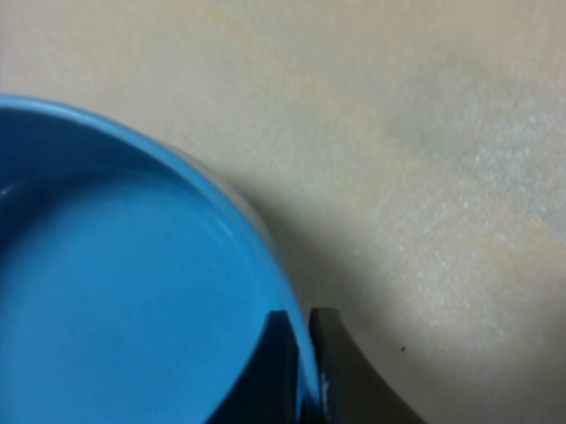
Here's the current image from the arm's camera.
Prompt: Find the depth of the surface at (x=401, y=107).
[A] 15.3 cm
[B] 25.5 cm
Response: A

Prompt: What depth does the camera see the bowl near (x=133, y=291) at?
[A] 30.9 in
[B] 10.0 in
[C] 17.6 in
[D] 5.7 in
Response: D

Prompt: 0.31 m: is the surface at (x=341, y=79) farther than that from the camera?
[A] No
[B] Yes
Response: A

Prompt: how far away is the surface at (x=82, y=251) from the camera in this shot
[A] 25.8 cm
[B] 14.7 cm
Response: B

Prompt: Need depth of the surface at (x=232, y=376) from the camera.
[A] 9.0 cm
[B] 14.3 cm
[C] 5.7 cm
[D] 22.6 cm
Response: B

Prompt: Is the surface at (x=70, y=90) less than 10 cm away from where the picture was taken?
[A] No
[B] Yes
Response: A

